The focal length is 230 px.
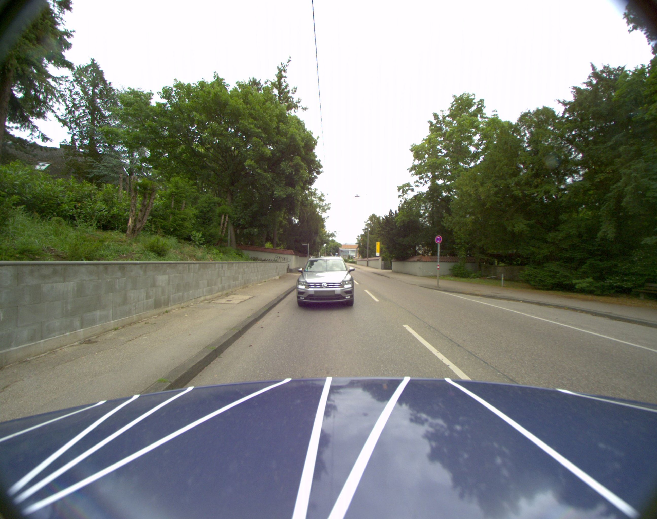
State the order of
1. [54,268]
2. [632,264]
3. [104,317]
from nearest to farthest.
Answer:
[104,317] < [54,268] < [632,264]

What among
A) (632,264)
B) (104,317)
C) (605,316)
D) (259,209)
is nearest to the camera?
(104,317)

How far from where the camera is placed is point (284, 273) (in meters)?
19.8

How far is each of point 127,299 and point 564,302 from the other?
14.5 metres

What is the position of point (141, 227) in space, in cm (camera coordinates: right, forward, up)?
(-634, 776, 116)

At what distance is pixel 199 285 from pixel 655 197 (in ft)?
48.5

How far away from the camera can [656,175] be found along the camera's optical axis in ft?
26.1

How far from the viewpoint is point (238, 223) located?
17.7 meters

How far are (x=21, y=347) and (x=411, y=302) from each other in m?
9.08

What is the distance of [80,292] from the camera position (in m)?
3.61

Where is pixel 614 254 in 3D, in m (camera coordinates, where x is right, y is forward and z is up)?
(12.75, 10.33, 0.35)

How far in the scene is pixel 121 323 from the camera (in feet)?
14.2

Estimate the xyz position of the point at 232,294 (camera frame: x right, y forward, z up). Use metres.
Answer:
(-3.91, 9.28, -1.31)

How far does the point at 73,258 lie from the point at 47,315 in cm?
211

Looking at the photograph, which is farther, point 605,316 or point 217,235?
point 217,235

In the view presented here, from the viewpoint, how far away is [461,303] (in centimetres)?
891

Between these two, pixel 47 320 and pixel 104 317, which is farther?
pixel 104 317

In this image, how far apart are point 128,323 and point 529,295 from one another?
49.8 ft

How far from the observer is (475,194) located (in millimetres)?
12217

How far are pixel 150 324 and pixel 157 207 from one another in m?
6.94

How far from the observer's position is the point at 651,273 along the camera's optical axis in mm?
9278

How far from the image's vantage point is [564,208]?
37.4 feet

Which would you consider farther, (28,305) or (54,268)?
(54,268)
